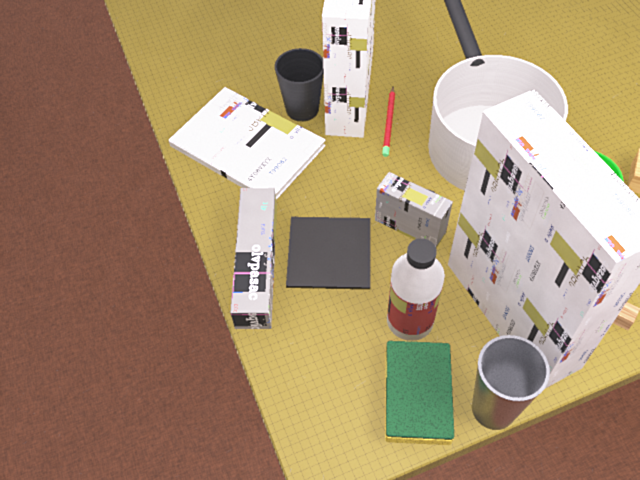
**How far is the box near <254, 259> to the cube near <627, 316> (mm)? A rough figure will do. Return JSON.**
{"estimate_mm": 442}

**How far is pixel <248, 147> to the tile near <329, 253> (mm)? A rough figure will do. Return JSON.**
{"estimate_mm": 205}

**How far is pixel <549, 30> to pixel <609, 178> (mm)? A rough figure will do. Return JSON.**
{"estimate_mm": 592}

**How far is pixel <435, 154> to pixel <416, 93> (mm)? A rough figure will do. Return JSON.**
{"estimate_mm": 141}

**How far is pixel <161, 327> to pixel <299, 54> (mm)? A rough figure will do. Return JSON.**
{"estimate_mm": 873}

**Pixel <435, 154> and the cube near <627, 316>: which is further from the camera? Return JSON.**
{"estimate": "pixel <435, 154>"}

